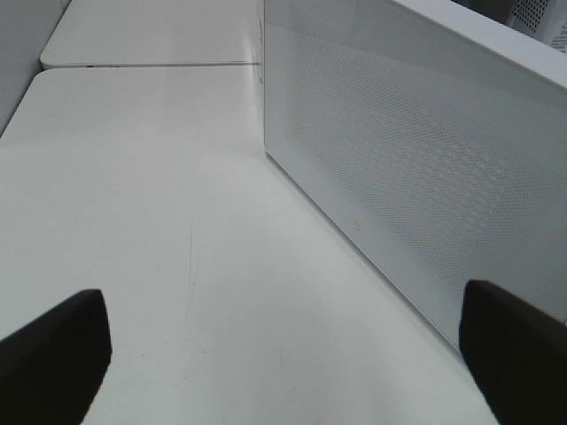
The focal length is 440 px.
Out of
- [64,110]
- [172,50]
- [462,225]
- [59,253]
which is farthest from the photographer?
[172,50]

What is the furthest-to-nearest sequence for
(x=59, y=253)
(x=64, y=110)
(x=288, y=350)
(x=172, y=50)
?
1. (x=172, y=50)
2. (x=64, y=110)
3. (x=59, y=253)
4. (x=288, y=350)

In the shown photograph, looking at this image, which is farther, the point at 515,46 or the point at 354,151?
the point at 354,151

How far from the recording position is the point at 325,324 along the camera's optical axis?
1.338ft

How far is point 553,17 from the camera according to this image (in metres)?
0.452

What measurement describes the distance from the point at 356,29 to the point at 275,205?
235mm

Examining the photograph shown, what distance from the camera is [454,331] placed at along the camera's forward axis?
1.236ft

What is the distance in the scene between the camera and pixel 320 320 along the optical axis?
0.411m

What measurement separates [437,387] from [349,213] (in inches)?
6.85

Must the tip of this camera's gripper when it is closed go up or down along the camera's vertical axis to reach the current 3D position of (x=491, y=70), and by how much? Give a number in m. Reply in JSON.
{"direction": "up", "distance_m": 0.101}

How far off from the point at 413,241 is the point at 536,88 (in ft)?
0.564

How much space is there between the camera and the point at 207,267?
45.2 cm

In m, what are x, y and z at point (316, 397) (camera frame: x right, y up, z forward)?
(0.029, -0.168, 0.362)

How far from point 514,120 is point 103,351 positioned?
0.783ft

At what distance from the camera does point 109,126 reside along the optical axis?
0.620 m

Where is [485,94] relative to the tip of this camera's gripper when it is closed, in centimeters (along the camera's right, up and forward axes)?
(12.0, 9.0, 13.9)

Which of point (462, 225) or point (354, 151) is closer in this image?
point (462, 225)

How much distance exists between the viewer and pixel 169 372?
0.377 m

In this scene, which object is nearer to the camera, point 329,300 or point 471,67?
point 471,67

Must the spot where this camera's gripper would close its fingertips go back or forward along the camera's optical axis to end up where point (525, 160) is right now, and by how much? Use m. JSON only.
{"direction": "forward", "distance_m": 0.133}

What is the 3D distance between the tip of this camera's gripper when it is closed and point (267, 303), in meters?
0.312

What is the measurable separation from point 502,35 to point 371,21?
94 mm

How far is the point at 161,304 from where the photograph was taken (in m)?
0.423

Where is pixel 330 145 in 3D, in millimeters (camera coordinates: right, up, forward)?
(48, 47, 431)

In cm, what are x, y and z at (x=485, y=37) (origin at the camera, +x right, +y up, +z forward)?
(11.8, 9.0, 25.6)

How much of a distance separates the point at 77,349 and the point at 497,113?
247 mm

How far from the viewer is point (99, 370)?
11.3cm
